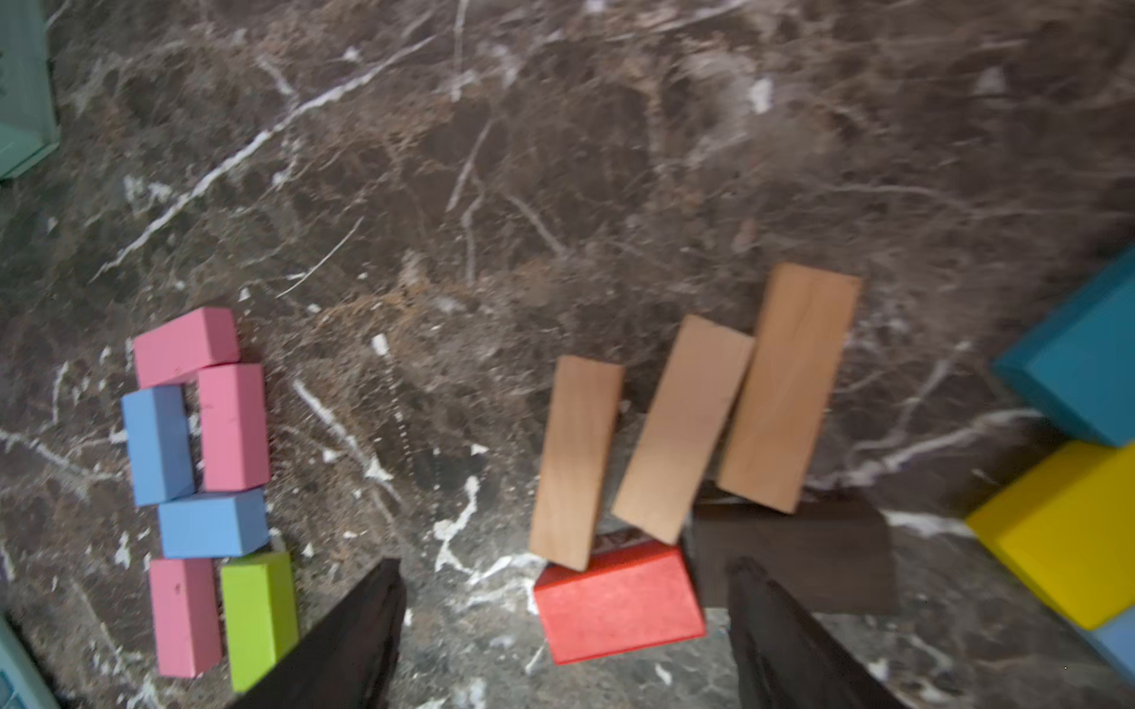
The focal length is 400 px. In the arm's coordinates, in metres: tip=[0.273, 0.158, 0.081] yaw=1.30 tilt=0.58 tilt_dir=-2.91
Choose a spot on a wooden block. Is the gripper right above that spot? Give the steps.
Wooden block: at (576, 459)
Going straight down, the gripper lands at: (611, 507)
Gap right in the image ≈ -0.014 m
Gap up in the image ≈ 0.016 m
Image right, in the arm's axes = (cos(yaw), sin(yaw)) = (cos(1.30), sin(1.30)) = (0.267, 0.964)
Image up, in the arm's axes = (-sin(yaw), cos(yaw)) = (-0.964, 0.267)
Move = gap right × image right + gap up × image up = -0.014 × (0.267, 0.964) + 0.016 × (-0.964, 0.267) = (-0.019, -0.009) m
Target = tip + move = (0.273, 0.158) + (-0.019, -0.009) = (0.254, 0.149) m
Length of the move = √((-0.019)² + (-0.009)²) = 0.021 m
Lined up (within 0.02 m)? 0.021 ≥ 0.02, so no
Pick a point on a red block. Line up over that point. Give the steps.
Red block: at (616, 607)
Going straight down, the gripper lands at: (611, 507)
Gap right in the image ≈ 0.001 m
Gap up in the image ≈ -0.035 m
Image right, in the arm's axes = (cos(yaw), sin(yaw)) = (cos(1.30), sin(1.30)) = (0.267, 0.964)
Image up, in the arm's axes = (-sin(yaw), cos(yaw)) = (-0.964, 0.267)
Move = gap right × image right + gap up × image up = 0.001 × (0.267, 0.964) + (-0.035) × (-0.964, 0.267) = (0.034, -0.008) m
Target = tip + move = (0.273, 0.158) + (0.034, -0.008) = (0.307, 0.150) m
Length of the move = √(0.034² + (-0.008)²) = 0.035 m
Lined up before the move (within 0.02 m)? 0.035 ≥ 0.02, so no
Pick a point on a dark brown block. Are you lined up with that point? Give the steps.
Dark brown block: at (816, 559)
Going straight down, the gripper lands at: (611, 507)
Gap right in the image ≈ 0.067 m
Gap up in the image ≈ -0.009 m
Image right, in the arm's axes = (cos(yaw), sin(yaw)) = (cos(1.30), sin(1.30)) = (0.267, 0.964)
Image up, in the arm's axes = (-sin(yaw), cos(yaw)) = (-0.964, 0.267)
Move = gap right × image right + gap up × image up = 0.067 × (0.267, 0.964) + (-0.009) × (-0.964, 0.267) = (0.027, 0.062) m
Target = tip + move = (0.273, 0.158) + (0.027, 0.062) = (0.300, 0.220) m
Length of the move = √(0.027² + 0.062²) = 0.068 m
Lined up (within 0.02 m)? 0.068 ≥ 0.02, so no
